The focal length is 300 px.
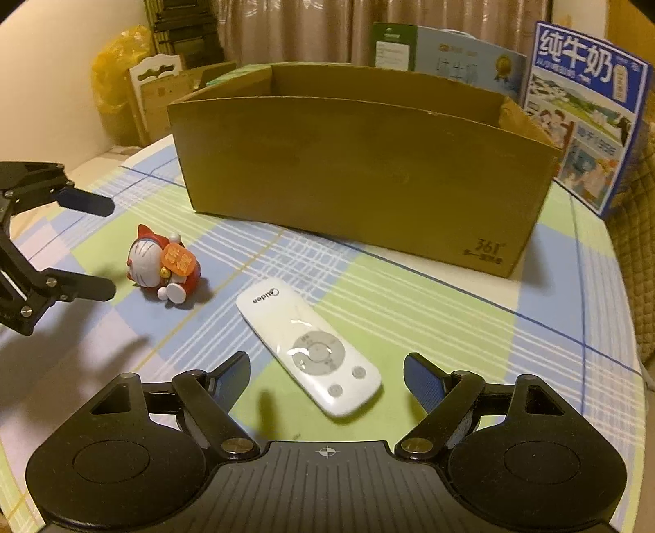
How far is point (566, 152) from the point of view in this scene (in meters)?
0.357

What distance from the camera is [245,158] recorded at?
0.807 feet

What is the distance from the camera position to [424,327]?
21.4 centimetres

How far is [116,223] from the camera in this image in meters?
0.311

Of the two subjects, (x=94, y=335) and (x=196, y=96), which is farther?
(x=196, y=96)

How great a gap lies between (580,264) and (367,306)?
266 mm

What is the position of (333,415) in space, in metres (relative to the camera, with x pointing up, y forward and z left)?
(-0.073, 0.158, -0.003)

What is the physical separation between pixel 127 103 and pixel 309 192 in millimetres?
1536

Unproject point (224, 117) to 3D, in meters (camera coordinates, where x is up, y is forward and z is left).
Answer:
(0.139, 0.220, 0.086)

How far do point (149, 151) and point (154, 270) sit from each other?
413mm

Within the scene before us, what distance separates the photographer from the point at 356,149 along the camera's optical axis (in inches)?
8.26

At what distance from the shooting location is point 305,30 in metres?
1.192

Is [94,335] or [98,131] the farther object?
[98,131]

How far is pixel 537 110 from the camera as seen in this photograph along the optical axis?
377 millimetres

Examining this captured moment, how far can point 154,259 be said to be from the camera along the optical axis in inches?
8.31

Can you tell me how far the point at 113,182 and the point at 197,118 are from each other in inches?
11.57

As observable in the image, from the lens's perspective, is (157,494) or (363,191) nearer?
(157,494)

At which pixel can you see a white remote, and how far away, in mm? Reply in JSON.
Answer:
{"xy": [307, 345], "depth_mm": 186}
